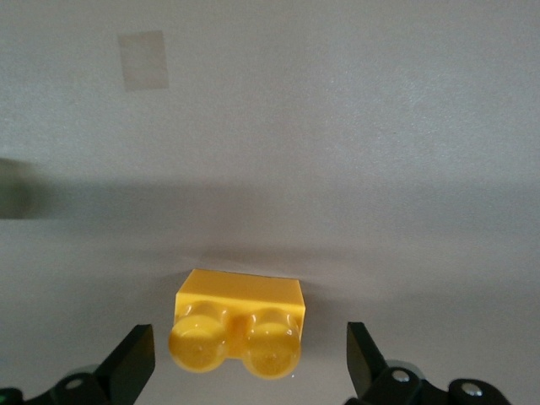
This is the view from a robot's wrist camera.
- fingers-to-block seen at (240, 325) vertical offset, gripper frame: up 0.6 centimeters
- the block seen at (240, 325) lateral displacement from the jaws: left 0.5 centimeters
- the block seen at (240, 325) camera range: 15.7 centimeters
